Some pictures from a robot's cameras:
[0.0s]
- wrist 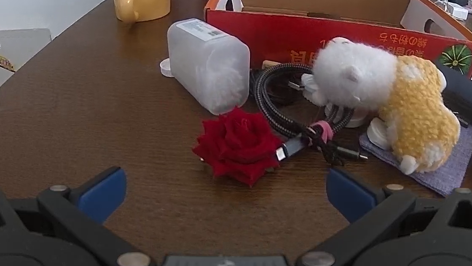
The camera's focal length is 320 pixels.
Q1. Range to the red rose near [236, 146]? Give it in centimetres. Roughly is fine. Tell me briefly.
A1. The camera is 21 centimetres from the red rose near [236, 146].

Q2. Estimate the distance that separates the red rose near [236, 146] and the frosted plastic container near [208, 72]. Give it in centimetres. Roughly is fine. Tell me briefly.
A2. My estimate is 8 centimetres.

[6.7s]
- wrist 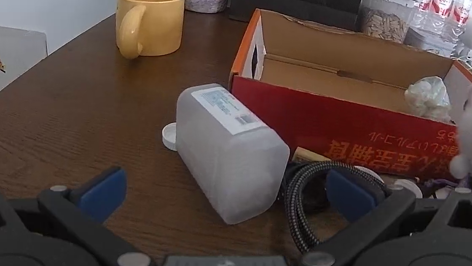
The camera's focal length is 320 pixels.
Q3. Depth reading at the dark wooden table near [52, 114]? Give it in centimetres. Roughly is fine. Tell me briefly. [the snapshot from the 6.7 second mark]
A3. Depth: 28 centimetres.

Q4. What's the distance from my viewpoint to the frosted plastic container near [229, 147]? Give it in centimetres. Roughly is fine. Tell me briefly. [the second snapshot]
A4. Maybe 18 centimetres.

